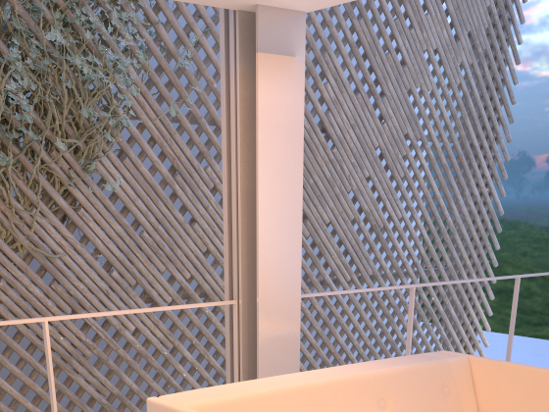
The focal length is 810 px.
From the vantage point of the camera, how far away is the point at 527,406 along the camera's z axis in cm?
210

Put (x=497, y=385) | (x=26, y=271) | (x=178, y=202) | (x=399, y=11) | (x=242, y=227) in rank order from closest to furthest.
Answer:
(x=497, y=385) → (x=242, y=227) → (x=26, y=271) → (x=399, y=11) → (x=178, y=202)

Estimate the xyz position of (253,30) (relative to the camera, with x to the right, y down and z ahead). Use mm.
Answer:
(-53, -394, 2354)

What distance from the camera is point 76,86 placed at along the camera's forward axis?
3725 mm

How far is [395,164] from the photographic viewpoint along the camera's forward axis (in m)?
5.22

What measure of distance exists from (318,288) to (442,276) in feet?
4.03

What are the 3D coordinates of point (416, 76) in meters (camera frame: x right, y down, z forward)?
(0.80, -0.67, 5.31)

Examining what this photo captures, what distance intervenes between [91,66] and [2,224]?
27.4 inches

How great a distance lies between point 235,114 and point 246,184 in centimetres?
17

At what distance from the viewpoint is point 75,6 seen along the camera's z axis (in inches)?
151

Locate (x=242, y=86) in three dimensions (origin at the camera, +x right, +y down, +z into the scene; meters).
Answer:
(-0.08, -0.27, 2.33)

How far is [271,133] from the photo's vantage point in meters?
2.29

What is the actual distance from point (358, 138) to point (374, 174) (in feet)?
0.72

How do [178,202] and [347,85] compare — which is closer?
[347,85]

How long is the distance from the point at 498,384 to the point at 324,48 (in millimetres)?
2936

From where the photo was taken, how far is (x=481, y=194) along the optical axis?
6025 mm

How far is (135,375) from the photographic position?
213 inches

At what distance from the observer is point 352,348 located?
5.10 metres

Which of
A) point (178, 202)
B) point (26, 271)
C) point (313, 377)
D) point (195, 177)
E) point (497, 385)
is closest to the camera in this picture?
point (313, 377)

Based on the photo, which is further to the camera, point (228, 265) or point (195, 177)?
point (195, 177)

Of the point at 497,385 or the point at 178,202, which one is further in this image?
the point at 178,202

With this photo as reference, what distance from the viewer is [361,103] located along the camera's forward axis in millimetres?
4980

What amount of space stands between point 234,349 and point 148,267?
166 cm
